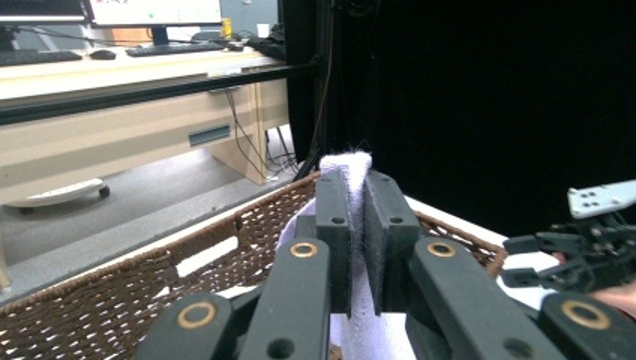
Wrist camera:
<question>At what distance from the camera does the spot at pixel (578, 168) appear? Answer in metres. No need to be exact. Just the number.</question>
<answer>1.0</answer>
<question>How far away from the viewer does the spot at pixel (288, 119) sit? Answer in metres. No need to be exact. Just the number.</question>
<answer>1.9</answer>
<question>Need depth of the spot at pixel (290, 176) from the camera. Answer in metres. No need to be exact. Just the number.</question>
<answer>2.0</answer>
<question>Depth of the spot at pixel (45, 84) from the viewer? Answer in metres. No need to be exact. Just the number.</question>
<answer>1.1</answer>
